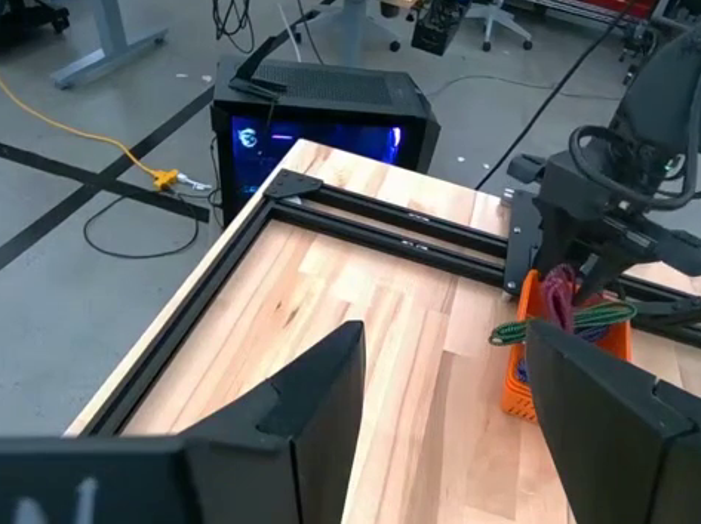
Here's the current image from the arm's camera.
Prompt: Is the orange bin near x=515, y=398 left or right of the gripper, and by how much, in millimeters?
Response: 91 millimeters to the right

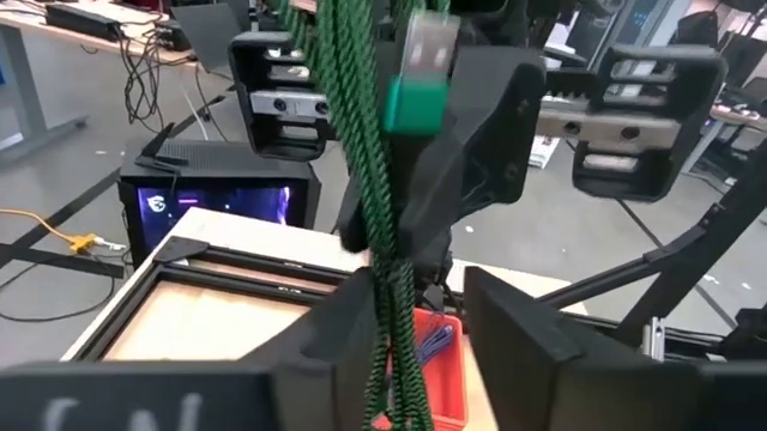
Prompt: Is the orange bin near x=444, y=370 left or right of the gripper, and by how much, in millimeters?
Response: 63 millimeters to the right

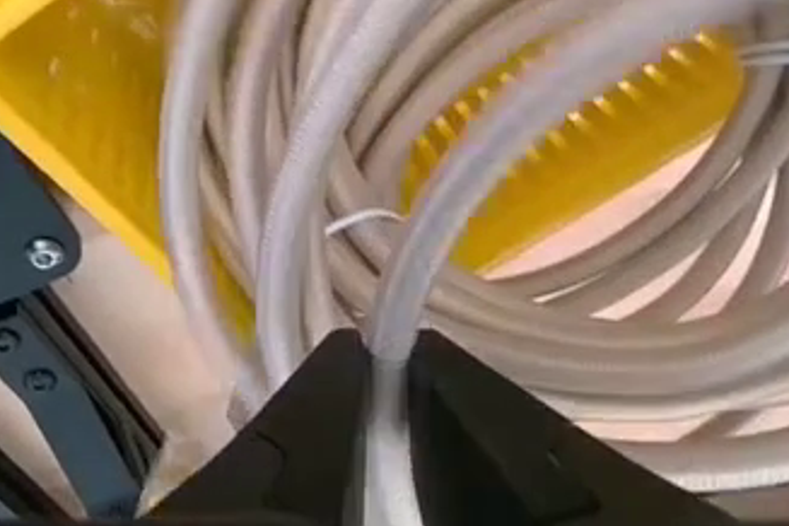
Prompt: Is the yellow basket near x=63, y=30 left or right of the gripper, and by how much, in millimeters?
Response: 65 millimeters to the left

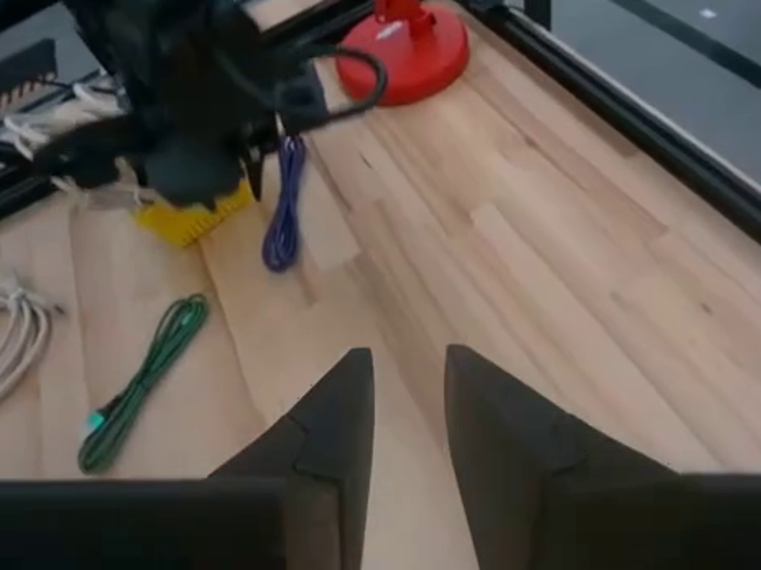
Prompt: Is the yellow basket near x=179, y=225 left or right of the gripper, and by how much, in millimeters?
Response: 183 millimeters to the left

